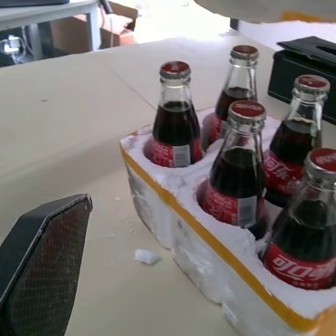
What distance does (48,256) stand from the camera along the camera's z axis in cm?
7.1

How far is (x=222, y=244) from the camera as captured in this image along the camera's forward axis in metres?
0.267

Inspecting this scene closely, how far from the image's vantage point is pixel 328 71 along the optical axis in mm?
595

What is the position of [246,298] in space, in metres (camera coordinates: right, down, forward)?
(0.059, 0.098, 0.266)

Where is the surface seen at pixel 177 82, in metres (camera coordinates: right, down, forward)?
(0.009, -0.075, 0.322)

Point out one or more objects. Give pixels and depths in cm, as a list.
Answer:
- bottles [307,232]: 23.2 cm

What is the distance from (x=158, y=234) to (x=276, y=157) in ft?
0.457

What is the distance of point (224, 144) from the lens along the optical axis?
0.280 meters

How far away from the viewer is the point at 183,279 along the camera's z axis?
1.169ft

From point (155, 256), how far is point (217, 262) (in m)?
0.108

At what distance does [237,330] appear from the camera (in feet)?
0.993

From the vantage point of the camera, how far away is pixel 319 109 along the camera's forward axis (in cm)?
30.8

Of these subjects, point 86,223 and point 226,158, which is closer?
point 86,223

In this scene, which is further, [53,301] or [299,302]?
[299,302]

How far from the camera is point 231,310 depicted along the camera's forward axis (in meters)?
0.296

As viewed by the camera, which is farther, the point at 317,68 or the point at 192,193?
the point at 317,68

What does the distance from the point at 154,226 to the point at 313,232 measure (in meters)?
0.177
